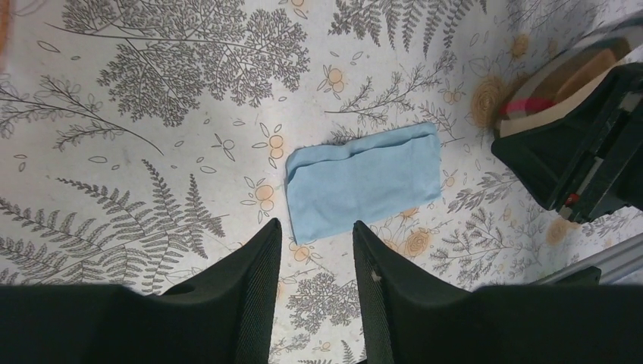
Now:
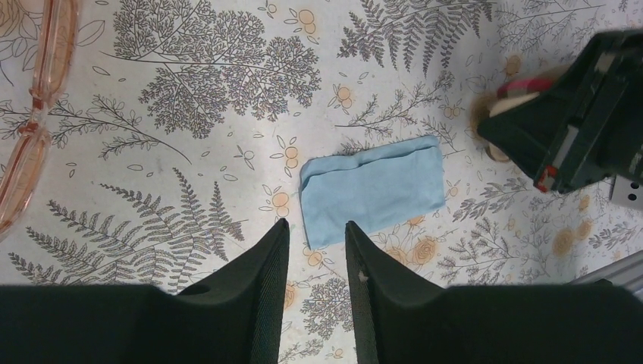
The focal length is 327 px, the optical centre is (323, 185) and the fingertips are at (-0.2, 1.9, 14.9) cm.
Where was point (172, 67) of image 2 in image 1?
[136, 43]
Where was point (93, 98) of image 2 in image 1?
[41, 79]
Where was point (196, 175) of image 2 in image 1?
[168, 167]
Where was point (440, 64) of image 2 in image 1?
[442, 44]
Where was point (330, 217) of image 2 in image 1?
[318, 211]
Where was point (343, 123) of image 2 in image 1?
[333, 109]
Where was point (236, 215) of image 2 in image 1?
[215, 210]
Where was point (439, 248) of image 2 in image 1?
[432, 240]
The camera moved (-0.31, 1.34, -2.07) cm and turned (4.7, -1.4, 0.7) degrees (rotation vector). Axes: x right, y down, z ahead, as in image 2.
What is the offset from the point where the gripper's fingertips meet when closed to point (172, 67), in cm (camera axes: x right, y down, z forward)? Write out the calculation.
Match in image 1: (136, 43)
Lens distortion: small
Corrected for the turn = (136, 43) rotated by (-4.7, 1.4, -0.7) degrees = (150, 78)
Disparity in x = 150 − 172 = -22 px
Pixels from centre = 150 − 323 = -173 px
Depth = (focal length × move right − pixels from centre × move ahead) / disparity = (327 × (-0.31) − (-173) × (-2.07)) / (-22) = (-101.37 − 358.11) / (-22) = -459.48 / (-22) = 20.9 cm
Right of the camera = (x − centre x) × depth / focal length = (172 − 323) × 20.9 / 327 = -9.7 cm
Down from the camera = (y − centre y) × depth / focal length = (67 − 185) × 20.9 / 327 = -7.5 cm
From the fingertips = (right, down, depth) − fingertips = (-9.7, -7.5, 20.9) − (-0.2, 1.9, 14.9) = (-9.5, -9.4, 6.0) cm
If I closed now, would that point be between the fingertips? no
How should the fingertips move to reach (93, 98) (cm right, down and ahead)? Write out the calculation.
Match in image 1: (41, 79)
Lens distortion: small
Corrected for the turn = (41, 79) rotated by (-4.7, 1.4, -0.7) degrees = (60, 113)
Disparity in x = 60 − 93 = -33 px
Pixels from centre = 60 − 323 = -263 px
Depth = (focal length × move right − pixels from centre × move ahead) / disparity = (327 × (-0.31) − (-263) × (-2.07)) / (-33) = (-101.37 − 544.41) / (-33) = -645.78 / (-33) = 19.6 cm
Right of the camera ≈ -14.0 cm
Down from the camera ≈ -5.3 cm
From the fingertips = (right, down, depth) − fingertips = (-14.0, -5.3, 19.6) − (-0.2, 1.9, 14.9) = (-13.8, -7.2, 4.7) cm
If I closed now, would that point be between the fingertips? no
